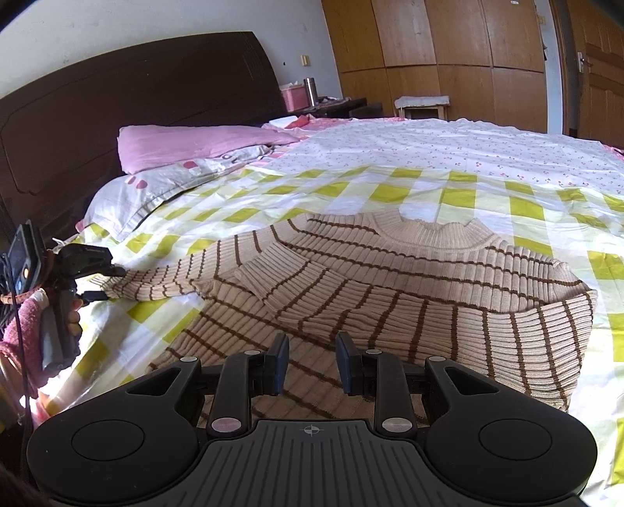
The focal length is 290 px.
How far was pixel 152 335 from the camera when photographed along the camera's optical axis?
0.302 m

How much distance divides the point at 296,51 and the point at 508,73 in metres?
1.545

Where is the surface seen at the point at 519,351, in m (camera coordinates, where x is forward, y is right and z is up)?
(0.181, 0.163, -0.065)

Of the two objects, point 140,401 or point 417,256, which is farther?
point 417,256

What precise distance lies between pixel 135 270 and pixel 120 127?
30.44 inches

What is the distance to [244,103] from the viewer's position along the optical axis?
1.268 meters

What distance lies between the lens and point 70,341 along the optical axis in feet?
0.784

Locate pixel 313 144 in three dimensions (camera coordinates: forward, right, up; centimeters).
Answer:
(94.1, 0.4, 43.2)

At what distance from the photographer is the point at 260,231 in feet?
1.337

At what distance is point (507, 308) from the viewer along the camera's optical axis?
0.710 feet

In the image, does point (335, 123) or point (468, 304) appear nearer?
point (468, 304)

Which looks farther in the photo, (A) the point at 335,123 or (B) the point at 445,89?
(B) the point at 445,89

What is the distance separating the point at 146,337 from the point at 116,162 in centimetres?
87.8

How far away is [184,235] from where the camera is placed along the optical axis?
19.13 inches

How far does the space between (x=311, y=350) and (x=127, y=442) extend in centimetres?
19.7

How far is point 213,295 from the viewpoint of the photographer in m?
0.320

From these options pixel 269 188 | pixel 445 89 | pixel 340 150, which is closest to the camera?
pixel 269 188

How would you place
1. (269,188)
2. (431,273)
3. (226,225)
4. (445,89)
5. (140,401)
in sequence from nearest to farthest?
1. (140,401)
2. (431,273)
3. (226,225)
4. (269,188)
5. (445,89)

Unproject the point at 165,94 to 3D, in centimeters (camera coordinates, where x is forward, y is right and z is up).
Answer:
(92.8, -60.6, 72.2)

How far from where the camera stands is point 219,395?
69 mm

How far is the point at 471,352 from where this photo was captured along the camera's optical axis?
19.0 centimetres

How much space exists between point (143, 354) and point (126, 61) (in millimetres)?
1187

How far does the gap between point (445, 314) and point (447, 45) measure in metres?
2.259
